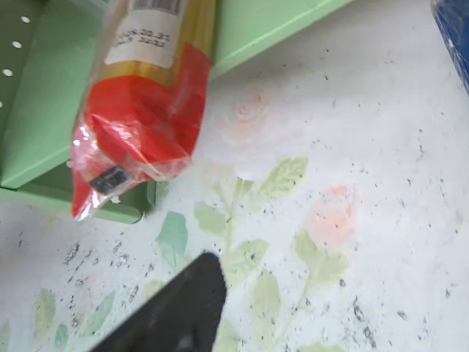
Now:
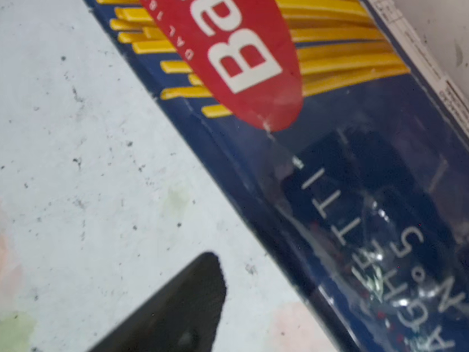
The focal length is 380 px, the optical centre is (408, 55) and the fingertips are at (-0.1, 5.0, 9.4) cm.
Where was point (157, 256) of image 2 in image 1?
[437, 245]
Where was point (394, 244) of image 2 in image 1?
out of view
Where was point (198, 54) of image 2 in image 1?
out of view
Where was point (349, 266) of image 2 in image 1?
out of view
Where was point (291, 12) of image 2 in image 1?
out of view
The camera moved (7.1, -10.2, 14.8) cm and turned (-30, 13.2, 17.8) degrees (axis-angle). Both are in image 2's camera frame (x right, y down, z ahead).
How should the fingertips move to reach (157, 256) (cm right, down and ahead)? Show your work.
Match in image 1: (437, 245)
Lens distortion: small
With the camera's turn undone = (437, 245) rotated by (30, -13.2, -17.8) degrees = (372, 32)
Disparity in y = 32 - 256 = -224 px
Pixels from centre = 32 - 55 = -23 px
Depth = (focal length · move down - pixels from centre · move ahead) / disparity = (380 · (-10.2) - (-23) · 14.8) / (-224) = (-3876 - (-340.4)) / (-224) = -3535.6 / (-224) = 15.8 cm
Right of the camera ≈ -10.4 cm
Down from the camera ≈ 7.8 cm
Offset = (right, down, depth) - fingertips = (-10.4, 7.8, 15.8) - (-0.1, 5.0, 9.4) = (-10.3, 2.8, 6.4) cm
Between the fingers? no
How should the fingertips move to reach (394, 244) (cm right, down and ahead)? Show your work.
Match in image 1: out of view, so can't triangulate
Depth ≈ 9.0 cm
Right of the camera ≈ -0.3 cm
Down from the camera ≈ 4.2 cm
Offset = (right, down, depth) - fingertips = (-0.3, 4.2, 9.0) - (-0.1, 5.0, 9.4) = (-0.2, -0.8, -0.4) cm
Between the fingers? yes
